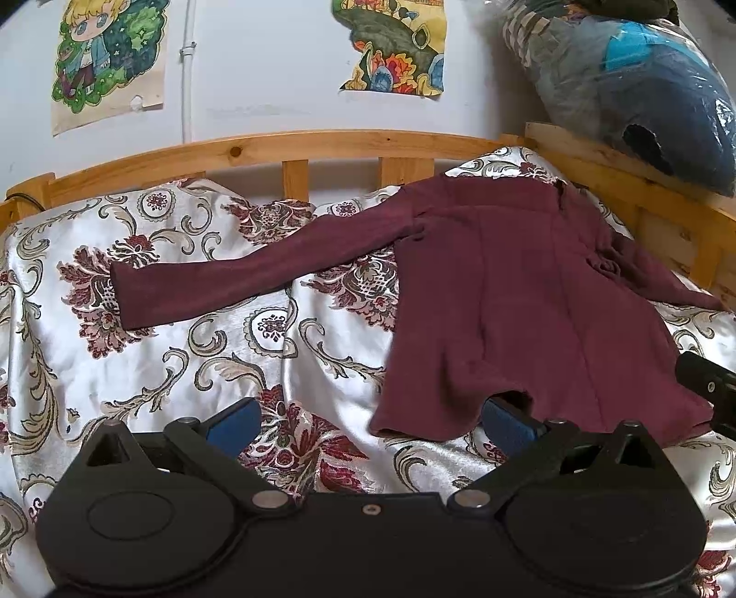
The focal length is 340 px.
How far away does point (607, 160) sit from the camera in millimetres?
535

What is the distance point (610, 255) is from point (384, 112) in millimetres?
526

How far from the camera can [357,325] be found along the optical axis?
38.5 centimetres

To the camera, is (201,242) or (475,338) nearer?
(475,338)

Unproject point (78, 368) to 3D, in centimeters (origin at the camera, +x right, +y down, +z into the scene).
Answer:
(-28.6, 5.0, 24.1)

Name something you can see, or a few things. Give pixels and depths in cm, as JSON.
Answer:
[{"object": "wooden headboard rail", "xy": [294, 142], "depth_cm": 55.0}, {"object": "floral bedspread", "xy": [152, 349], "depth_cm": 30.7}]

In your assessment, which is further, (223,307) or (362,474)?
(223,307)

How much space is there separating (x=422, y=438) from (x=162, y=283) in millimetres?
333

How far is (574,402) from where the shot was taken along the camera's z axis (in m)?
0.282

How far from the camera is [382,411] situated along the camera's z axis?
0.909 feet

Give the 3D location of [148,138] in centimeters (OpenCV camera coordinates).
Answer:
(-42.7, -34.1, 49.0)

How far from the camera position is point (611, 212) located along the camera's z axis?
1.726 feet

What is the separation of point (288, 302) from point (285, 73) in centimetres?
47.9

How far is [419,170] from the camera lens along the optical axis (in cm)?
66.2

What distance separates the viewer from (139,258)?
372 mm

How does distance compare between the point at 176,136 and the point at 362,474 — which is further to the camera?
the point at 176,136

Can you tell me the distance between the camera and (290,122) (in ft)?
1.922

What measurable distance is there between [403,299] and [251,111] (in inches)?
18.82
